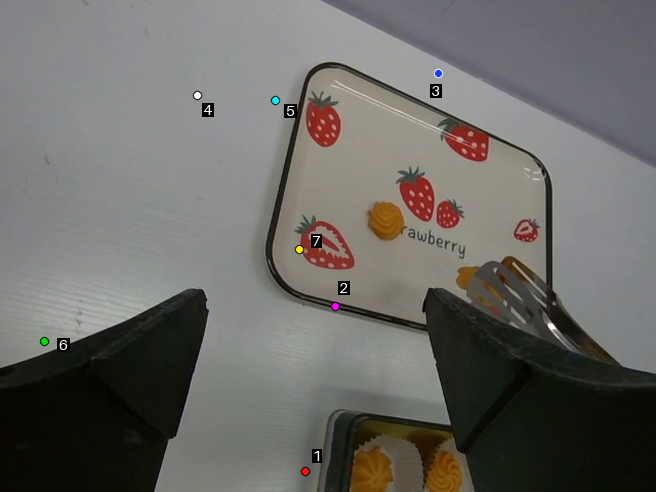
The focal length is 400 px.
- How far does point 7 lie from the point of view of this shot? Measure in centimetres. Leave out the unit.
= 38.2
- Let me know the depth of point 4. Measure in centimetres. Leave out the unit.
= 38.0
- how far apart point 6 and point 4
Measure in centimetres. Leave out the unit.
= 24.7
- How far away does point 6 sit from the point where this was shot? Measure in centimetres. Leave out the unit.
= 28.9
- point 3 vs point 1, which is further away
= point 3
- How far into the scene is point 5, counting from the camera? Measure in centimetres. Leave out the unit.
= 41.2
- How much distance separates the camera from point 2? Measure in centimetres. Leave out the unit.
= 37.7
